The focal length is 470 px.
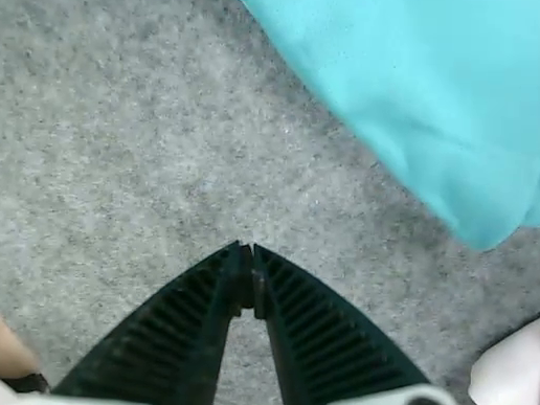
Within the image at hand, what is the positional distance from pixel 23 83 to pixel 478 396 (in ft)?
0.681

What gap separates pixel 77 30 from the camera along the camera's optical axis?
0.155 metres

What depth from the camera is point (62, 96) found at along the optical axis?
0.164 metres

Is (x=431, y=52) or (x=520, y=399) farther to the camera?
(x=520, y=399)

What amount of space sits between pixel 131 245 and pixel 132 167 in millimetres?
33

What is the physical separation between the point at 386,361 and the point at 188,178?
10.8 cm

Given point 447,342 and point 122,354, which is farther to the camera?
point 447,342

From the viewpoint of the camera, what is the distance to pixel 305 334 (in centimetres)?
9.9

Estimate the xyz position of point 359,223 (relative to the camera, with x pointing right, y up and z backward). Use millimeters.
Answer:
(35, -8, -183)

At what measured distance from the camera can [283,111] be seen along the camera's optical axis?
0.541 feet

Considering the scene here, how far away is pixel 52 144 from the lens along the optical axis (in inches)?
6.78

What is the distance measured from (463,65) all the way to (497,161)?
0.033 metres

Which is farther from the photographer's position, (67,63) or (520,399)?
(520,399)

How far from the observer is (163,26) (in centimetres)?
15.4

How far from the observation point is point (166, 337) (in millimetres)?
97

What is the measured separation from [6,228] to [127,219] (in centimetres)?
4.7

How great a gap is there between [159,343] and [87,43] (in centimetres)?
10.8

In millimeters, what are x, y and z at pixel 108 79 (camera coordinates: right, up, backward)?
(-54, 42, -161)

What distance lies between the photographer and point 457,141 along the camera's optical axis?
154 millimetres

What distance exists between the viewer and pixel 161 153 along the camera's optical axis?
0.172m

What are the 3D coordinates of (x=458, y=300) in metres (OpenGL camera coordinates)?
(0.079, -0.041, -0.198)

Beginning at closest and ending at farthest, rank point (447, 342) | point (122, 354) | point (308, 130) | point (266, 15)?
point (122, 354)
point (266, 15)
point (308, 130)
point (447, 342)

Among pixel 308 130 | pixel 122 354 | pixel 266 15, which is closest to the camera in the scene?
pixel 122 354
